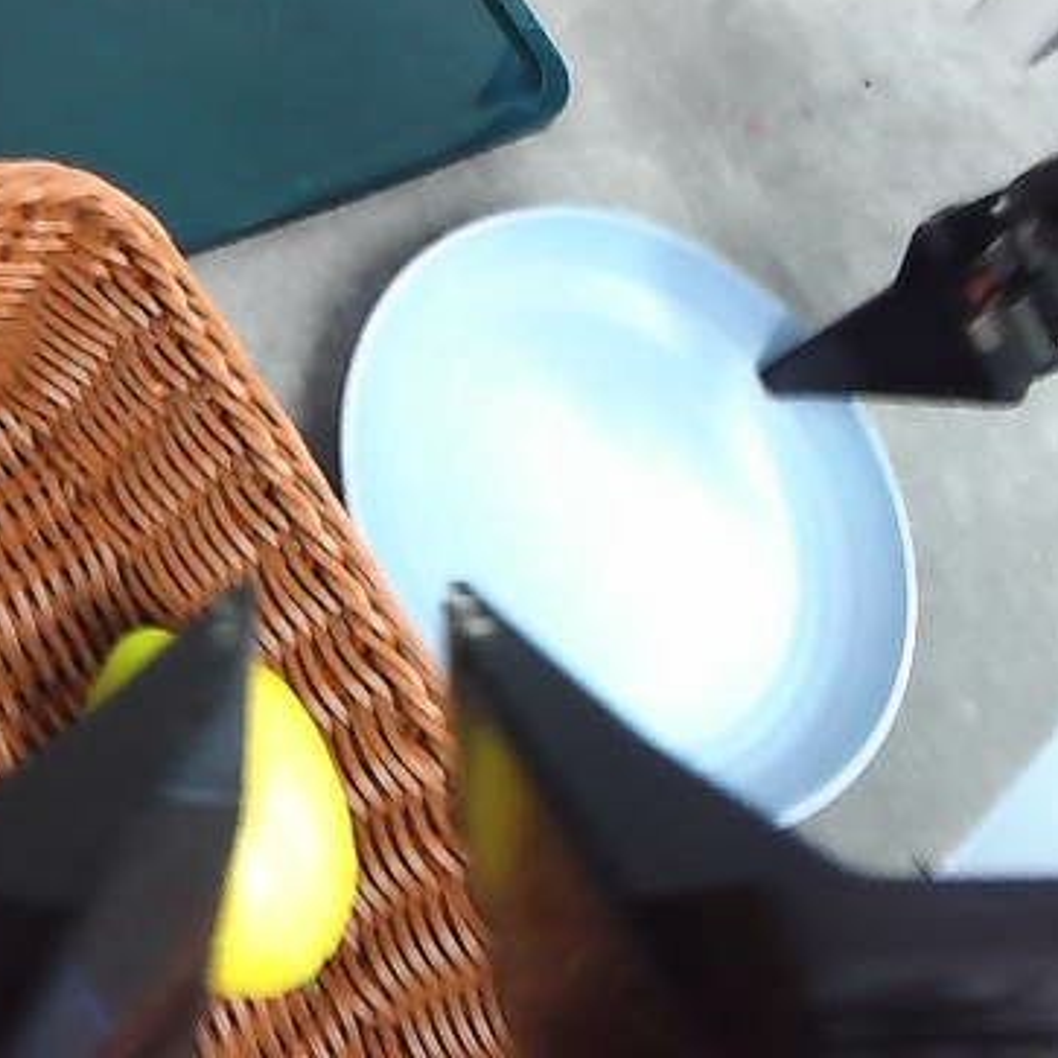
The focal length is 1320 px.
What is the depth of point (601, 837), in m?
0.083
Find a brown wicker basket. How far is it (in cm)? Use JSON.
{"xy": [68, 459], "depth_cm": 34.5}
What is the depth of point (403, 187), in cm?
45.6
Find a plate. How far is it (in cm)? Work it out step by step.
Pixel: (566, 438)
Edges: (362, 341), (914, 624)
Size in the image = sqrt((914 - 362)^2 + (624 - 341)^2) = 620 px
Real size ≈ 20.9 cm
Depth = focal length * real size / size in the image = 1320 * 20.9 / 620 = 44.5 cm
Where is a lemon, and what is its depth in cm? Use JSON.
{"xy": [287, 899], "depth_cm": 26.4}
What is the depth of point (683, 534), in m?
0.438
